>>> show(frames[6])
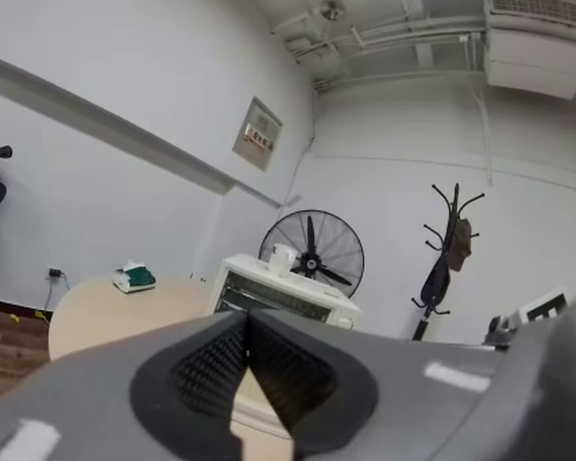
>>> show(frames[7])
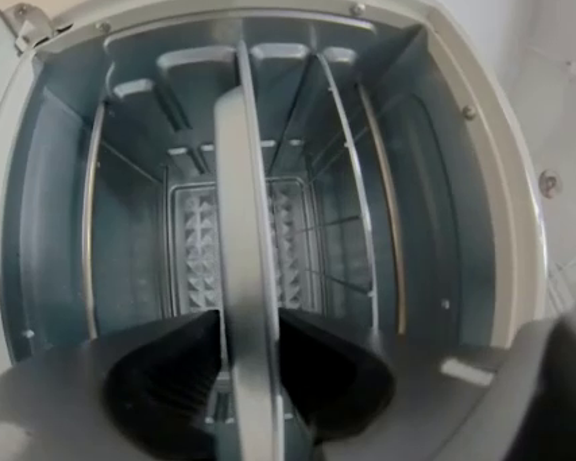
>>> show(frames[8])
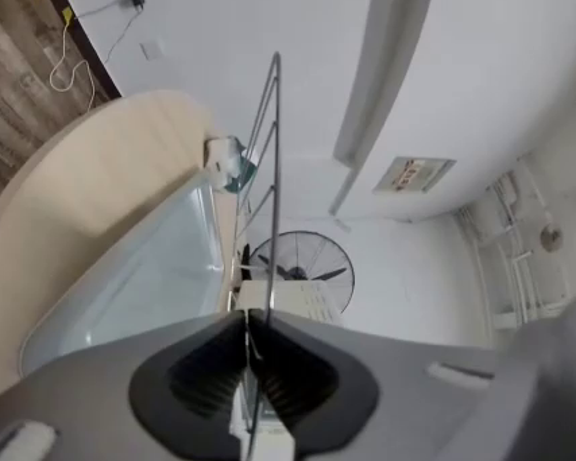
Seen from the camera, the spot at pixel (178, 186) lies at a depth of 0.22 metres.
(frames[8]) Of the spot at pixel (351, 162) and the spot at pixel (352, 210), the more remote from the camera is the spot at pixel (352, 210).
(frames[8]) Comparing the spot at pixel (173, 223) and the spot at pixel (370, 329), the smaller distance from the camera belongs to the spot at pixel (173, 223).
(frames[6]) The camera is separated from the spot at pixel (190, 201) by 1.44 metres.
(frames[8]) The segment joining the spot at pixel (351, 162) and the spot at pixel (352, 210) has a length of 0.57 metres.
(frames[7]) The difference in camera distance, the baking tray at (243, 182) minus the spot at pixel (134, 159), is -0.07 metres.
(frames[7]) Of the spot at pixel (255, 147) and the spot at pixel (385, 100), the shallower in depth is the spot at pixel (255, 147).
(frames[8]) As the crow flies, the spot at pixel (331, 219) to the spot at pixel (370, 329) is 1.05 metres.
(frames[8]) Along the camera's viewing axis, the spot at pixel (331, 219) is 2.00 metres out.
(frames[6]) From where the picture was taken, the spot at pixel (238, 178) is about 1.58 metres away.
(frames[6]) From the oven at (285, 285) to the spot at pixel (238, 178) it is 1.24 metres.
